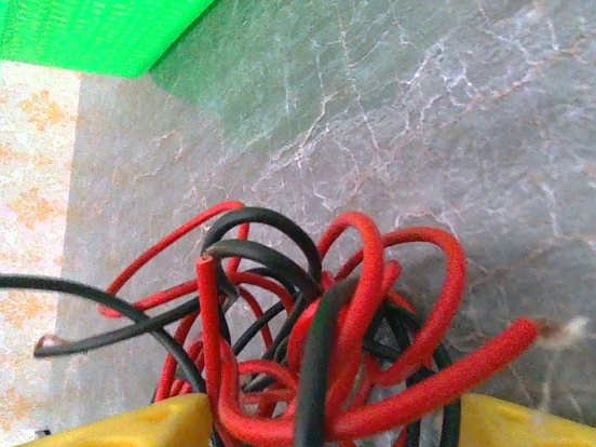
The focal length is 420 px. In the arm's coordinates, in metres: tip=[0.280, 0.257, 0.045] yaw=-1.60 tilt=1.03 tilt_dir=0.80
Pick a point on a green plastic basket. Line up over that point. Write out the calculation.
Green plastic basket: pixel (103, 37)
Spot straight below the gripper: (335, 414)
Gap right in the picture: about -0.181 m
Gap up in the picture: about 0.186 m
Picture right, in the arm's axes = (cos(yaw), sin(yaw)) = (cos(-1.60), sin(-1.60)) = (-0.029, -1.000)
Picture up, in the arm's axes = (-sin(yaw), cos(yaw)) = (1.000, -0.029)
Move = gap right * picture right + gap up * picture up = -0.181 * (-0.029, -1.000) + 0.186 * (1.000, -0.029) = (0.191, 0.176) m
Goal = tip + move = (0.280, 0.257) + (0.191, 0.176) = (0.471, 0.433) m
Distance to move = sqrt(0.191^2 + 0.176^2) = 0.260 m
Lined up already (within 0.02 m)? 0.260 >= 0.02, so no
